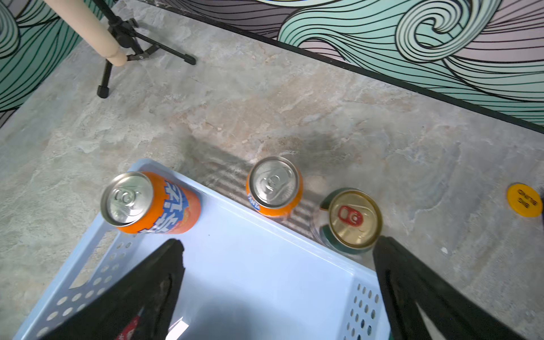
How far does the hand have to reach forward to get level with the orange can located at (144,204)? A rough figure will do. Roughly 10 cm ahead of the tips.
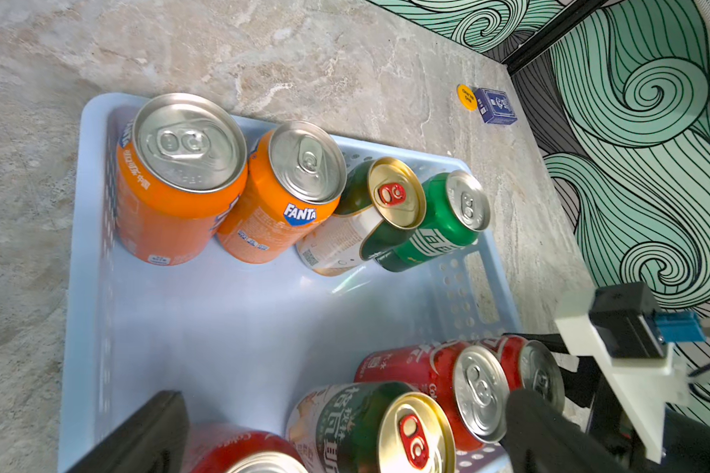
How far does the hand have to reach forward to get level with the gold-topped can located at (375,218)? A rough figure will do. Roughly 14 cm ahead of the tips.
